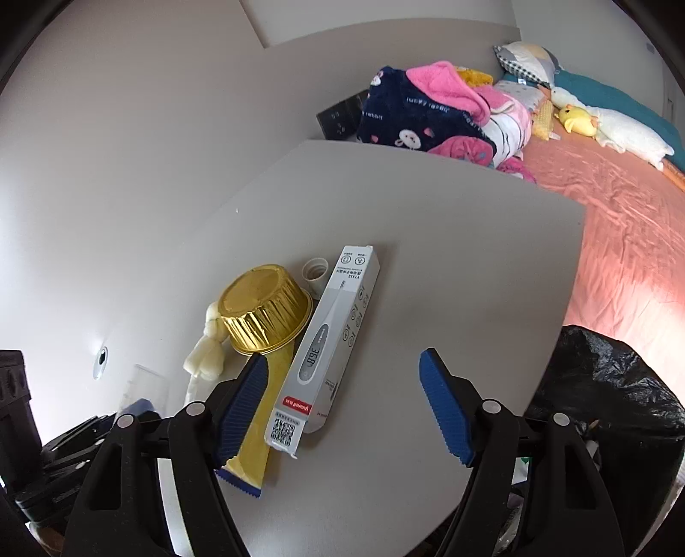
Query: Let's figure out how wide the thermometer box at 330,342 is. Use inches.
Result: 1.4
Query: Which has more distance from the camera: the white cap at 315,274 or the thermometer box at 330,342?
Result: white cap
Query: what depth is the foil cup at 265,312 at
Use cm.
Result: 18.0
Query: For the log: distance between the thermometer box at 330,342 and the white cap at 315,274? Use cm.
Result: 7.2
